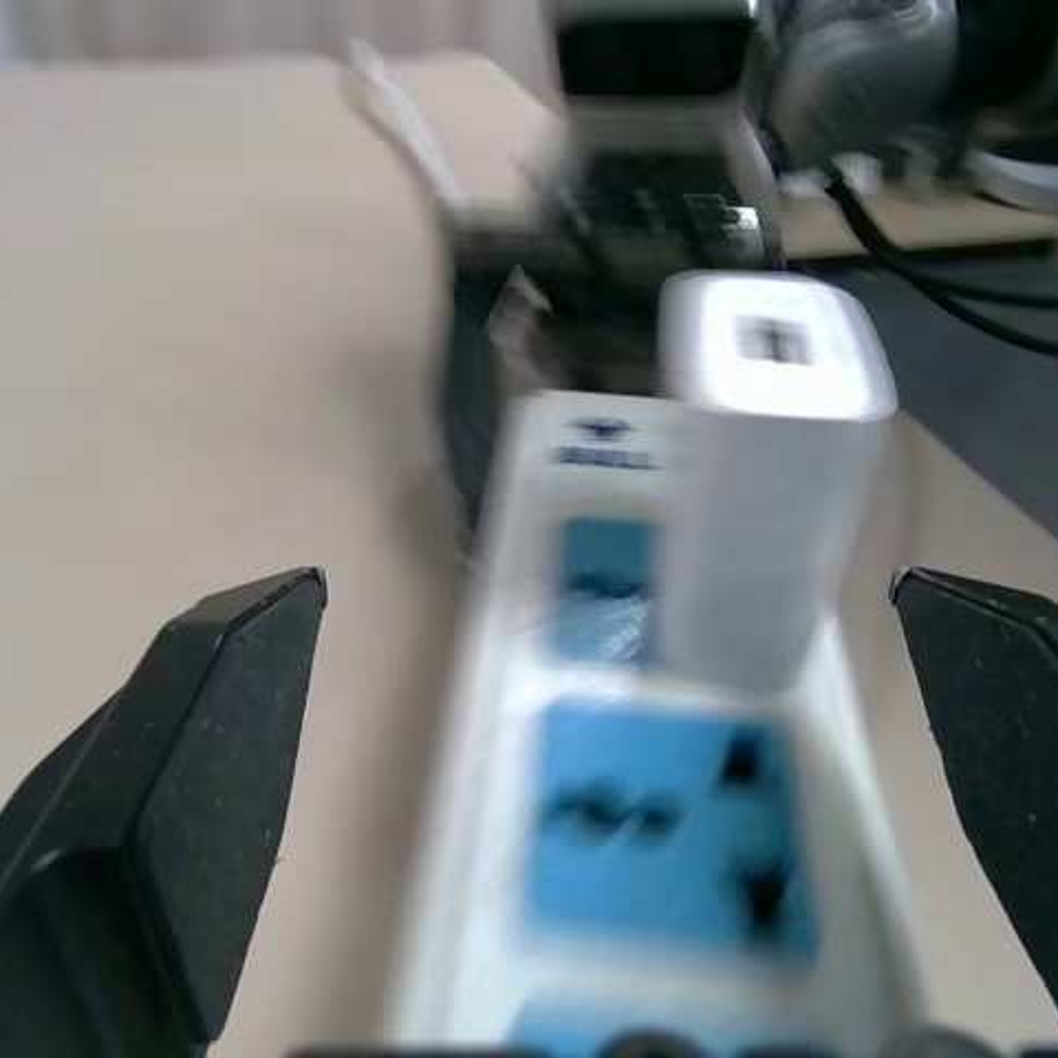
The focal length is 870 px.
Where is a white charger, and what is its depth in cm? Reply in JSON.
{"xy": [776, 369], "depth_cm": 10.8}
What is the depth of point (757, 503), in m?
0.108
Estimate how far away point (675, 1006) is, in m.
0.091
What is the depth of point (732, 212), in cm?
19.4
